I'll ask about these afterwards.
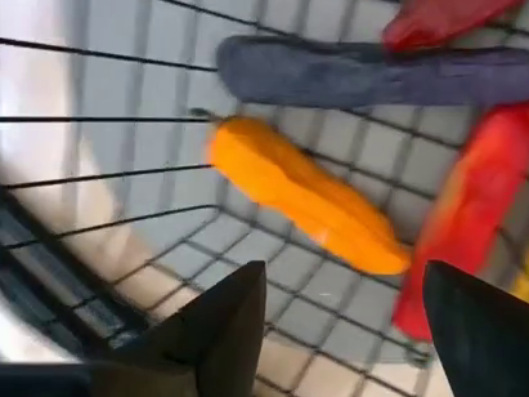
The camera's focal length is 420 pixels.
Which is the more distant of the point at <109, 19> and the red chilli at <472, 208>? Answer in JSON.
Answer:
{"answer": "point at <109, 19>"}
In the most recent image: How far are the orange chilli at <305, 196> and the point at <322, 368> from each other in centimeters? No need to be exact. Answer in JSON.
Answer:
{"answer_cm": 14}
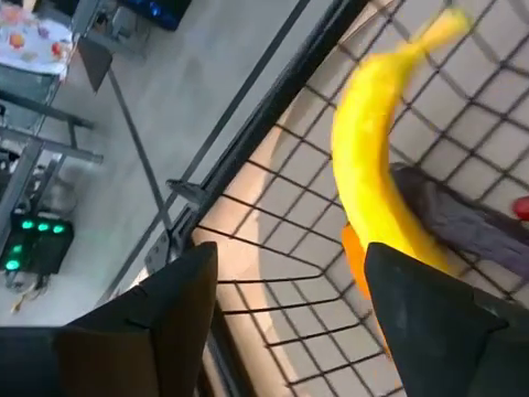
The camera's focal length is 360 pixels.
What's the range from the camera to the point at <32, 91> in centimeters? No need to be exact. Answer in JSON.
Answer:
{"answer_cm": 328}
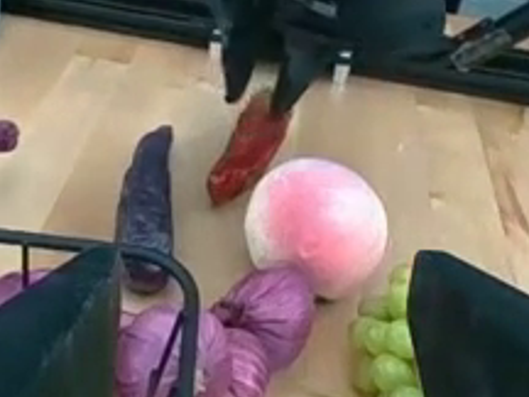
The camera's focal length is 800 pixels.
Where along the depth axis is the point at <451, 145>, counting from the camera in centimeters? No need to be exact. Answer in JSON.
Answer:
{"answer_cm": 63}
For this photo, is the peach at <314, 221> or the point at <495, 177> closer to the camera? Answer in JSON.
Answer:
{"answer": "peach at <314, 221>"}
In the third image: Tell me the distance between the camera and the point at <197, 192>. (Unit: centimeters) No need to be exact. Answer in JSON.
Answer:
{"answer_cm": 53}
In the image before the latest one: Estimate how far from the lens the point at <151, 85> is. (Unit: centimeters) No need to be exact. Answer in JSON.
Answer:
{"answer_cm": 288}
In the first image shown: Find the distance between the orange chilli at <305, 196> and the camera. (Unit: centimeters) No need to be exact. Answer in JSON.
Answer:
{"answer_cm": 24}
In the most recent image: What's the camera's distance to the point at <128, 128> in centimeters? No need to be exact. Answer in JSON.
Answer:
{"answer_cm": 58}
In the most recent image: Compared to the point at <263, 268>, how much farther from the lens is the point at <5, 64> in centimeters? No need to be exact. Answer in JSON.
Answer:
{"answer_cm": 20}
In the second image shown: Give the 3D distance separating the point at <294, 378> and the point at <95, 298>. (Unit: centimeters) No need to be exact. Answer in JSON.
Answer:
{"answer_cm": 280}
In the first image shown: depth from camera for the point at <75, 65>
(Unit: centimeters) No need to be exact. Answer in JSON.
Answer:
{"answer_cm": 34}
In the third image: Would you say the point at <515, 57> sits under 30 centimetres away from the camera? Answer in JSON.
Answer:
{"answer": false}
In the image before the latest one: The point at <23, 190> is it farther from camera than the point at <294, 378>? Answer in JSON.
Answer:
{"answer": true}
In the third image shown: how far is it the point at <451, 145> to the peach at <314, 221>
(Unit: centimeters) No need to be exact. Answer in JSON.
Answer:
{"answer_cm": 25}
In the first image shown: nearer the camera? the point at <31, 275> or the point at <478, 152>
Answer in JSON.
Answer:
{"answer": "point at <478, 152>"}
